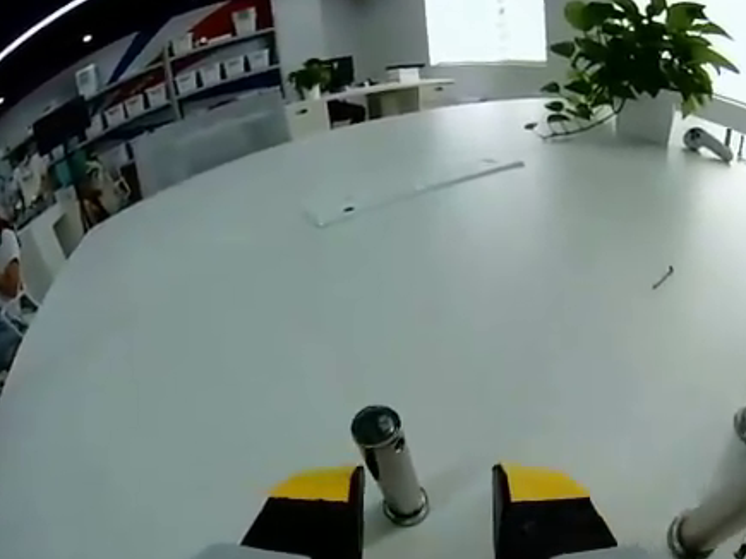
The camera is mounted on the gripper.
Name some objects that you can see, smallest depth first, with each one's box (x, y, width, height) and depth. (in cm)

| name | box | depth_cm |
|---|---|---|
| silver metal cylinder | [352, 406, 77, 120] | 8.9 |
| white desk | [285, 79, 169, 60] | 238.7 |
| green potted plant | [288, 58, 43, 41] | 259.0 |
| white storage bin | [144, 82, 24, 26] | 313.9 |
| white storage bin | [232, 7, 24, 29] | 319.0 |
| white storage bin | [199, 62, 24, 25] | 340.4 |
| white storage bin | [223, 55, 22, 24] | 351.8 |

